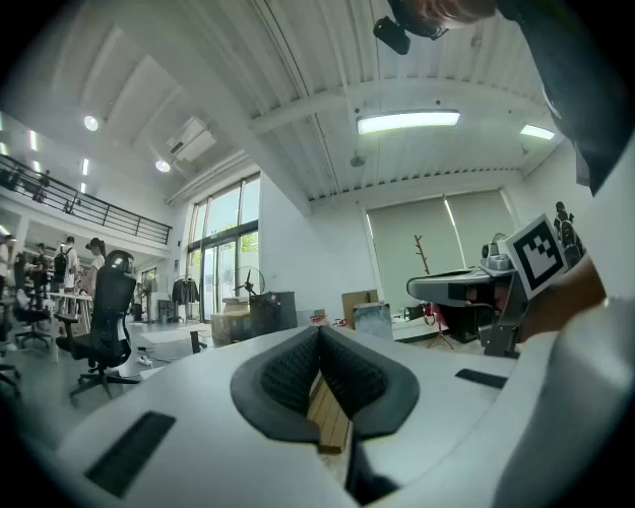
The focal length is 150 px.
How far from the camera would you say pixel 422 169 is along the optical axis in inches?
97.66

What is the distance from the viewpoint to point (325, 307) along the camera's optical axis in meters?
2.92

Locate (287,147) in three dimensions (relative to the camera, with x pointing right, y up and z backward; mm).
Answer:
(-437, 1520, -1914)

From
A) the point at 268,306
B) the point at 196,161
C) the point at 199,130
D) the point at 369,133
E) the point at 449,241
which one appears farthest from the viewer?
the point at 196,161

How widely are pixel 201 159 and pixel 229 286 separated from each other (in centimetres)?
484.7

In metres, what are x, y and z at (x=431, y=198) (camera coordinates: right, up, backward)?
(2.500, 1.215, -2.808)

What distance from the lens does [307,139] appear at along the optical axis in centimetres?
180.6

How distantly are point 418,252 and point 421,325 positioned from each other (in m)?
1.40

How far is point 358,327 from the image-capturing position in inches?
84.69

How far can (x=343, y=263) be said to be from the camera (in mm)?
2984

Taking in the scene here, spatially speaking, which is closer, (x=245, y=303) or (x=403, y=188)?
(x=403, y=188)

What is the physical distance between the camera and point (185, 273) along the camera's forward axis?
486.8 centimetres

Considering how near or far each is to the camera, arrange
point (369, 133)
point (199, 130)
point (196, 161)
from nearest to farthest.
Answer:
point (369, 133) → point (199, 130) → point (196, 161)

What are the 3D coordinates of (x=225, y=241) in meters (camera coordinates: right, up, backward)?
(-2.959, 0.402, -4.484)

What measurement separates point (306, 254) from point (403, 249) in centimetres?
199.5

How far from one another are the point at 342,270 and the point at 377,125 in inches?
94.21

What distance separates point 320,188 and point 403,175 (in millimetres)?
1741

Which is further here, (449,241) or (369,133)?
(449,241)

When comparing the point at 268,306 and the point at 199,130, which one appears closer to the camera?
the point at 268,306

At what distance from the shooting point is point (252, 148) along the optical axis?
1547 millimetres

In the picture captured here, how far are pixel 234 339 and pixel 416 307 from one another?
3.46 meters

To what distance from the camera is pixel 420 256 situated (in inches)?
106.24

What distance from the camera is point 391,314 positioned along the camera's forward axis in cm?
262.8
